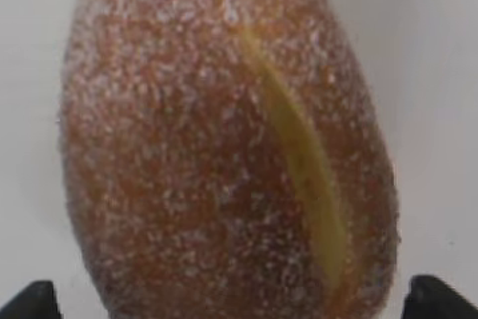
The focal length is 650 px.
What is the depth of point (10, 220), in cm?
17.8
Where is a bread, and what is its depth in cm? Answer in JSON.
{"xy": [228, 178], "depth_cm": 10.7}
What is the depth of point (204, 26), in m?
0.109
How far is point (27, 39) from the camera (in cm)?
16.1
